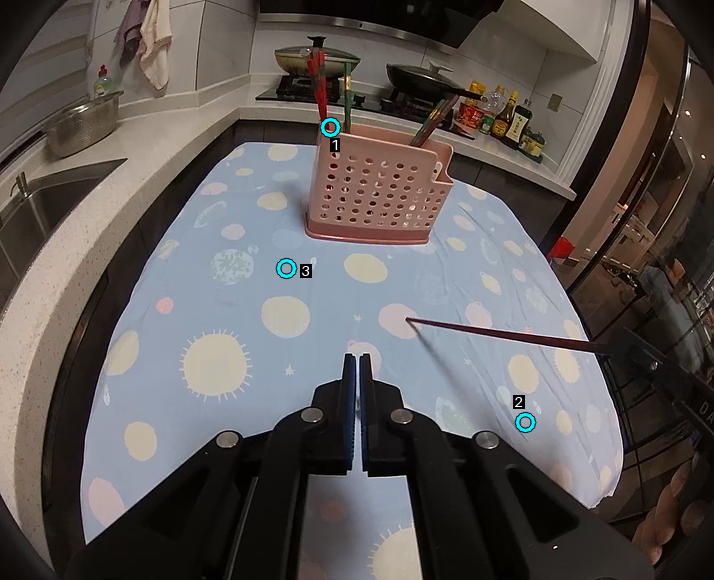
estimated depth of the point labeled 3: 307mm
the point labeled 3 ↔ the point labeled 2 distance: 325mm
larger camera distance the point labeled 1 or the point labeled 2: the point labeled 1
